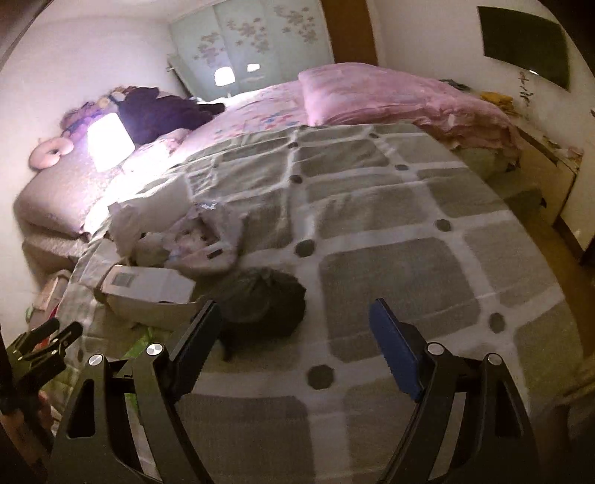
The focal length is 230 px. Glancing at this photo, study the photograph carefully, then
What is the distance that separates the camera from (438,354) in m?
0.063

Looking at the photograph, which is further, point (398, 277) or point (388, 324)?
point (398, 277)

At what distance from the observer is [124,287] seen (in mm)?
141

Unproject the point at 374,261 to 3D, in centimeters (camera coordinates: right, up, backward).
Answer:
(5.8, -1.2, -16.2)

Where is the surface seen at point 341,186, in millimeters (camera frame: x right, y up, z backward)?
(47, 60, -228)

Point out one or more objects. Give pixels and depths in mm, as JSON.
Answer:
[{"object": "pink quilt", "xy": [391, 97], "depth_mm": 589}, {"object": "white box", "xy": [149, 287], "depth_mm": 141}, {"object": "dark crumpled bag", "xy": [264, 298], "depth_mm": 125}]

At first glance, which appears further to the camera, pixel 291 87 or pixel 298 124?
pixel 291 87

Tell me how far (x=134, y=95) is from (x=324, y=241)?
172.3 cm

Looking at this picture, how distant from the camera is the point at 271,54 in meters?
2.475

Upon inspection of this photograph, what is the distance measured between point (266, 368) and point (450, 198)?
0.222 metres

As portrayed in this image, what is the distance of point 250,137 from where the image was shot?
17.21 inches

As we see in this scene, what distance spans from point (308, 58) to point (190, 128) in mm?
2538

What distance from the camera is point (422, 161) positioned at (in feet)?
0.782

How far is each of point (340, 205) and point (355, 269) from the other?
0.072 metres

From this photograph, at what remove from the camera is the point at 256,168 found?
0.955 feet

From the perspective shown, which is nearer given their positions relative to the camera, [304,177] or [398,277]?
[398,277]

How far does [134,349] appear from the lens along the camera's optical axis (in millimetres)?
134

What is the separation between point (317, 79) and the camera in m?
0.961
